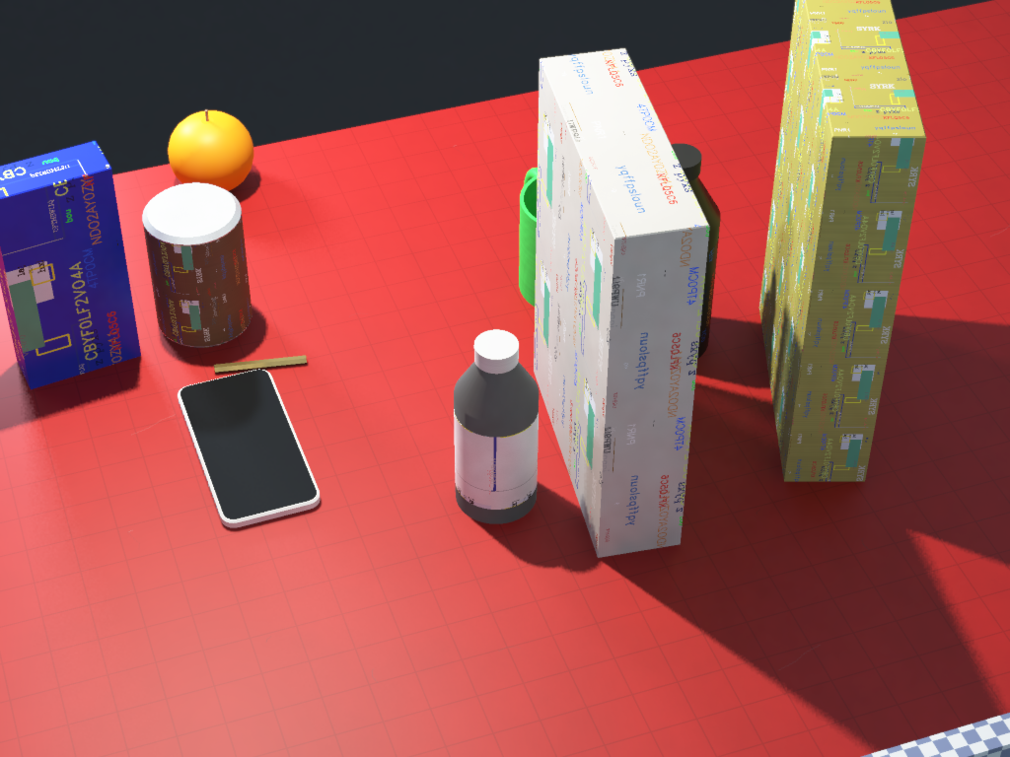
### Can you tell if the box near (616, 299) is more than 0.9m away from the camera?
yes

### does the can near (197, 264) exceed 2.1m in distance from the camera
no

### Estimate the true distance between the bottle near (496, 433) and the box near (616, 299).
0.17m

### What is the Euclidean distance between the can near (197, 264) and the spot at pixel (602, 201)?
0.39m

